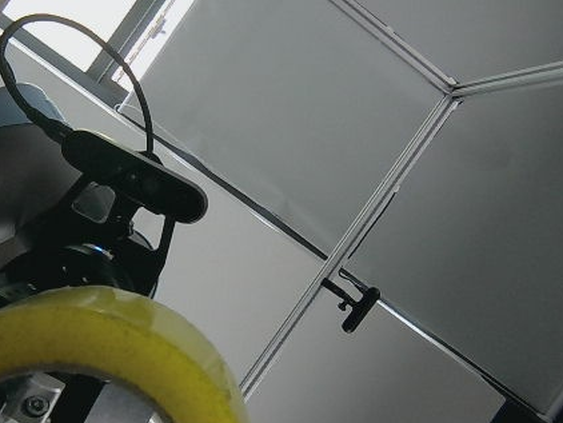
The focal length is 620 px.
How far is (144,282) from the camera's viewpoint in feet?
1.174

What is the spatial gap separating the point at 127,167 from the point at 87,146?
24 millimetres

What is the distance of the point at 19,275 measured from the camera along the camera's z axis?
305mm

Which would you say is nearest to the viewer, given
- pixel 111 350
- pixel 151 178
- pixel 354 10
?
pixel 111 350

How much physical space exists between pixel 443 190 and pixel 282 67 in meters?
0.893

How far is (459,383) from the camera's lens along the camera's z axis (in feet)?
9.231

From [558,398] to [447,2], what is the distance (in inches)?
73.28

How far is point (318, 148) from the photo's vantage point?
8.854 ft

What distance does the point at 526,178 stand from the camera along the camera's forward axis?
288.5 cm

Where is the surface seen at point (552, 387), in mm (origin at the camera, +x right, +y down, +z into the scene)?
(1242, 810, 2948)

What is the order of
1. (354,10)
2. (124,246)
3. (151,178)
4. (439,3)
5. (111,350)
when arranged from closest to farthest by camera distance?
(111,350)
(151,178)
(124,246)
(354,10)
(439,3)

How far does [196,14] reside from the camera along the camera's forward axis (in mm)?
2561

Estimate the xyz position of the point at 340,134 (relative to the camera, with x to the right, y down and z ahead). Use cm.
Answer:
(25.5, -33.5, 271.7)

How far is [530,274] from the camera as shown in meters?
2.904

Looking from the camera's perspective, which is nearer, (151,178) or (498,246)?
(151,178)

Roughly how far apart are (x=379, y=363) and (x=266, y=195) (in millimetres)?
881

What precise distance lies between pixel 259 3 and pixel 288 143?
59.9 centimetres

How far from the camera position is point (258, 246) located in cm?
264.4

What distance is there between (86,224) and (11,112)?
0.132 metres

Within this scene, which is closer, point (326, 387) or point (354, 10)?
point (354, 10)

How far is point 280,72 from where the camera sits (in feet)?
8.679

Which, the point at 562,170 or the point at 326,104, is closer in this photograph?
the point at 326,104

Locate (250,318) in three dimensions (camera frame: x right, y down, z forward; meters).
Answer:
(-0.135, 0.458, 2.651)
